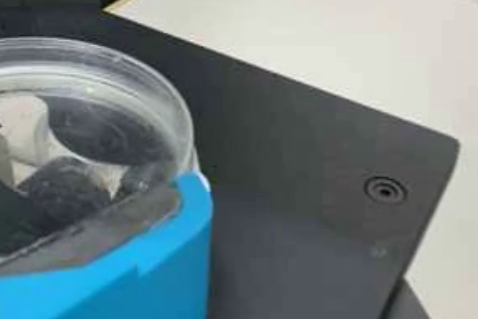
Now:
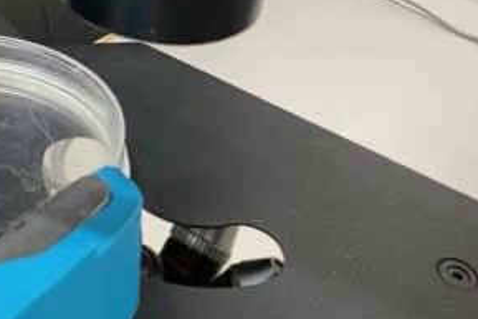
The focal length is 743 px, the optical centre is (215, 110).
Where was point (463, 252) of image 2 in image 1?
[394, 170]
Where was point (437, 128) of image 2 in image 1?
[424, 80]
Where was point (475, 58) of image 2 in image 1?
[463, 9]
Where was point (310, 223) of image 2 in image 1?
[240, 156]
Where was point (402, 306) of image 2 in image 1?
[326, 224]
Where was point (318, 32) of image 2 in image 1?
out of view
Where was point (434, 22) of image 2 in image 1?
out of view
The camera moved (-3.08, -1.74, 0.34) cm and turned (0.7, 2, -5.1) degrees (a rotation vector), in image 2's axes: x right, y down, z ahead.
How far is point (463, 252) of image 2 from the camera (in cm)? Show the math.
Same point in image 1: (394, 170)
Lens distortion: small
With the camera's turn undone = (394, 170) rotated by (-0.7, -2, 5.1) degrees = (361, 193)
Parallax in x = 361 - 463 = -102 px
Pixels from centre = 361 - 215 = 146 px
Depth = (focal length * move right - pixels from centre * move ahead) / parallax = (743 * (-3.08) - 146 * 0.34) / (-102) = (-2288.44 - 49.64) / (-102) = -2338.08 / (-102) = 22.9 cm
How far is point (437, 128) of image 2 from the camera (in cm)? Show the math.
Same point in image 1: (424, 80)
Lens distortion: small
With the camera's turn undone = (424, 80) rotated by (-0.7, -2, 5.1) degrees = (398, 107)
Parallax in x = 398 - 437 = -39 px
Pixels from centre = 398 - 215 = 183 px
Depth = (focal length * move right - pixels from centre * move ahead) / parallax = (743 * (-3.08) - 183 * 0.34) / (-39) = (-2288.44 - 62.22) / (-39) = -2350.66 / (-39) = 60.3 cm
